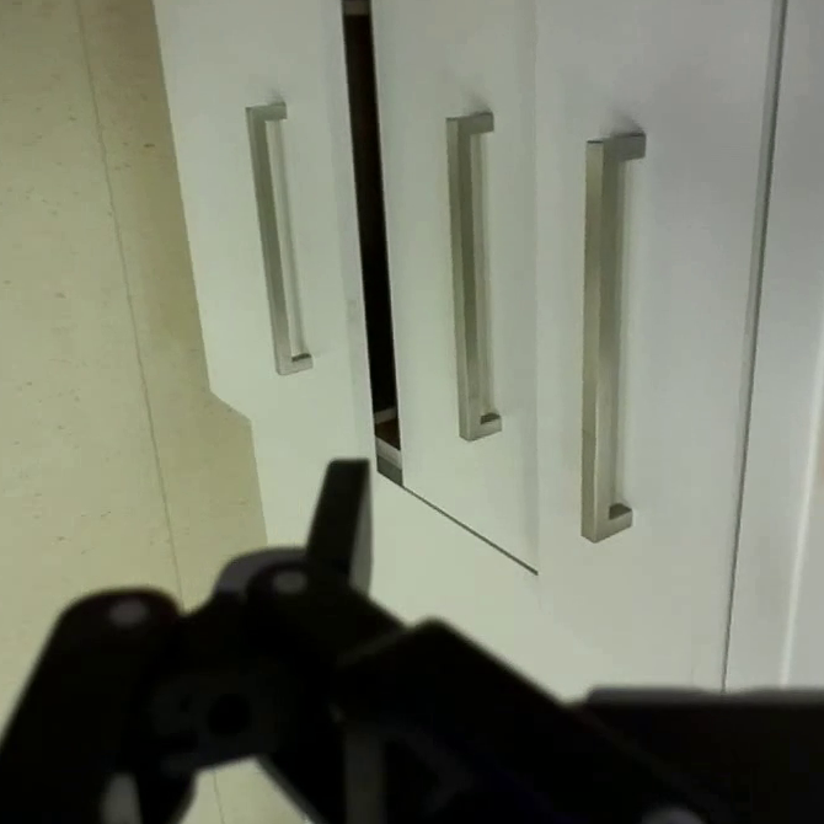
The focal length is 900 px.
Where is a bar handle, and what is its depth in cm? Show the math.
Location: (602, 340)
Edge pixels: (605, 539), (615, 135)
Apparent size = sqrt((615 - 605)^2 + (539 - 135)^2) = 404 px
Actual size: about 23.9 cm
Distance = focal length * actual size / apparent size = 900 * 23.9 / 404 = 53.2 cm
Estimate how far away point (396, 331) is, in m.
0.79
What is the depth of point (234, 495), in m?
1.34
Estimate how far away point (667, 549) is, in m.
0.55
